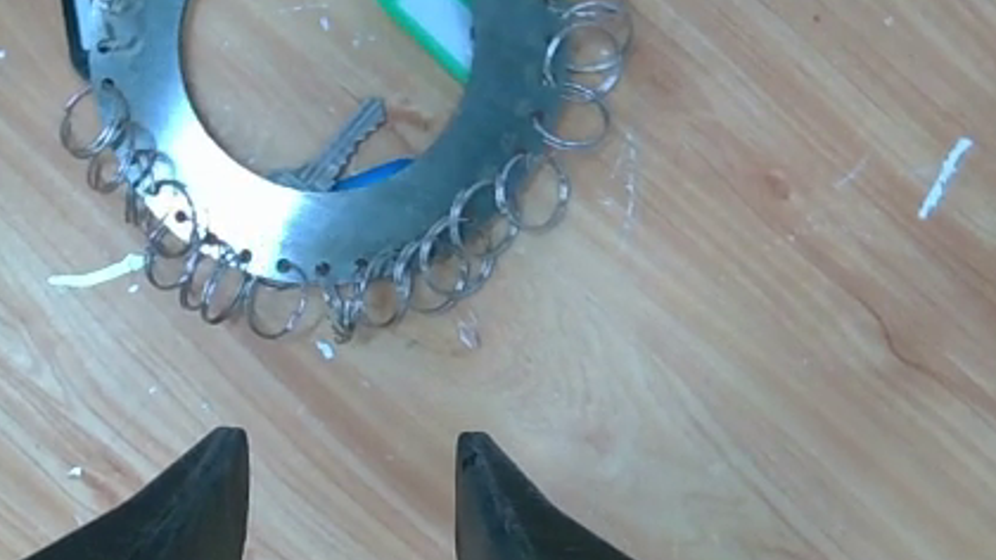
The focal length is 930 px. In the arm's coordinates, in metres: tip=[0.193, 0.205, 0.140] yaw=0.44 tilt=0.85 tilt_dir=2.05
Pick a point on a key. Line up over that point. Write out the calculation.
Key: pixel (318, 174)
Going straight down, the gripper lands at: (385, 392)
Gap right in the image ≈ -0.020 m
Gap up in the image ≈ 0.065 m
Image right, in the arm's axes = (cos(yaw), sin(yaw)) = (cos(0.44), sin(0.44)) = (0.905, 0.426)
Image up, in the arm's axes = (-sin(yaw), cos(yaw)) = (-0.426, 0.905)
Move = gap right * image right + gap up * image up = -0.020 * (0.905, 0.426) + 0.065 * (-0.426, 0.905) = (-0.046, 0.050) m
Target = tip + move = (0.193, 0.205) + (-0.046, 0.050) = (0.147, 0.255) m
Distance to move = sqrt((-0.046)^2 + 0.050^2) = 0.068 m
Lined up before the move (within 0.02 m)? 0.068 >= 0.02, so no
